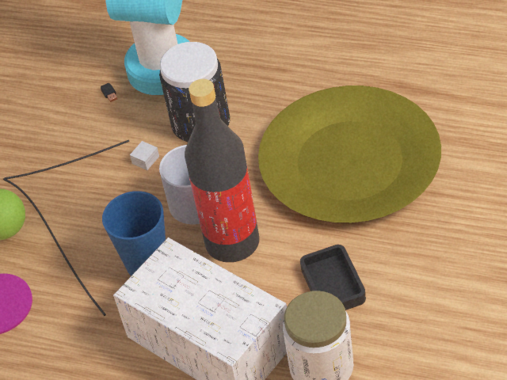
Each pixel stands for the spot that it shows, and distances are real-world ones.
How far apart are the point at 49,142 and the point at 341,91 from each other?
0.444 m

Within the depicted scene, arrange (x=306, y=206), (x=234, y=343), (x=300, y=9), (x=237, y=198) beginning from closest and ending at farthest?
1. (x=234, y=343)
2. (x=237, y=198)
3. (x=306, y=206)
4. (x=300, y=9)

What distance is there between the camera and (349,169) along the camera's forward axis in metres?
1.833

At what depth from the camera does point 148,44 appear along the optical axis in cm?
192.2

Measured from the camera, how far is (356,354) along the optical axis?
164.0 centimetres

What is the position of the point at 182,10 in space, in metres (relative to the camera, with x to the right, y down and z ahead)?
(-0.115, -0.291, 2.095)

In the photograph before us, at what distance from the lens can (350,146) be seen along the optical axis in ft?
6.105

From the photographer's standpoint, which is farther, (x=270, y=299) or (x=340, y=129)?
(x=340, y=129)

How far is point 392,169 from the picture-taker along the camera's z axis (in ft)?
5.989

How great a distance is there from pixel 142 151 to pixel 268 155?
7.30 inches

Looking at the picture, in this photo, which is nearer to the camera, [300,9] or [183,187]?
[183,187]

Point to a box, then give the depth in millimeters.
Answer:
(202, 317), 1586 millimeters

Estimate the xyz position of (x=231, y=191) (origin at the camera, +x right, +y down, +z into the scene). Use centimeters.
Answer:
(-2.8, 0.2, 164.7)

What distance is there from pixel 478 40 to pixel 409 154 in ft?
0.847

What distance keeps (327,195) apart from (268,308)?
27.7 centimetres

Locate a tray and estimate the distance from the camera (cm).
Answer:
[333, 275], 172.0 cm

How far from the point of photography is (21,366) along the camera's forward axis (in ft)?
5.526

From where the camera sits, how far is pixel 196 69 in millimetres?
1816

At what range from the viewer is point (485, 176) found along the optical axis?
71.01 inches
